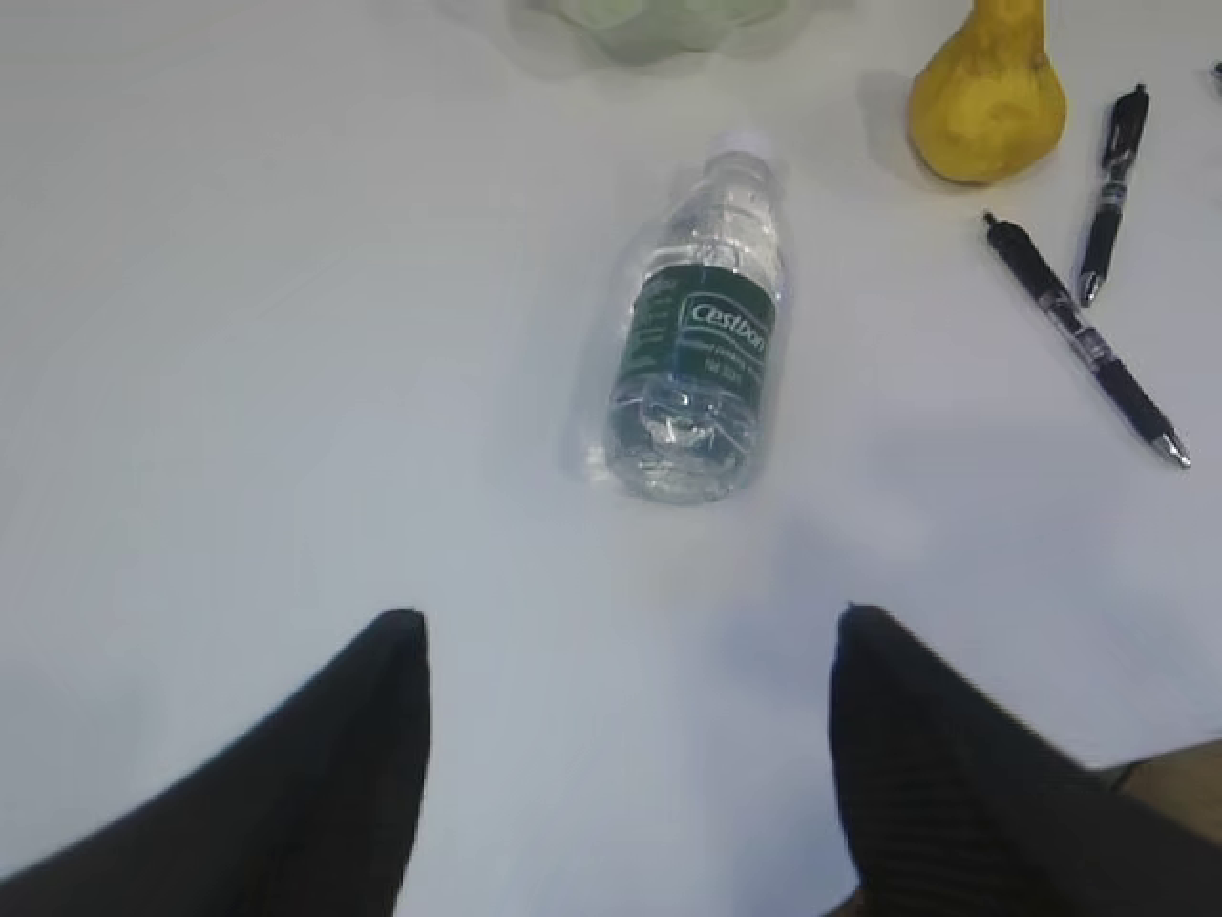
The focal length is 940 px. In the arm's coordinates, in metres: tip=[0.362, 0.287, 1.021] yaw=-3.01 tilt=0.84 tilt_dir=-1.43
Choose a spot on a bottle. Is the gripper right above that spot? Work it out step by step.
Bottle: pixel (697, 356)
Where the gripper would land: (620, 831)
Gap right in the image ≈ 0.028 m
Gap up in the image ≈ 0.165 m
Image right, in the arm's axes = (cos(yaw), sin(yaw)) = (cos(-3.01), sin(-3.01)) = (-0.991, -0.131)
Image up, in the arm's axes = (-sin(yaw), cos(yaw)) = (0.131, -0.991)
Move = gap right * image right + gap up * image up = 0.028 * (-0.991, -0.131) + 0.165 * (0.131, -0.991) = (-0.006, -0.167) m
Goal = tip + move = (0.362, 0.287) + (-0.006, -0.167) = (0.356, 0.120) m
Distance to move = sqrt((-0.006)^2 + (-0.167)^2) = 0.167 m
Lined up (within 0.02 m)? 0.167 >= 0.02, so no
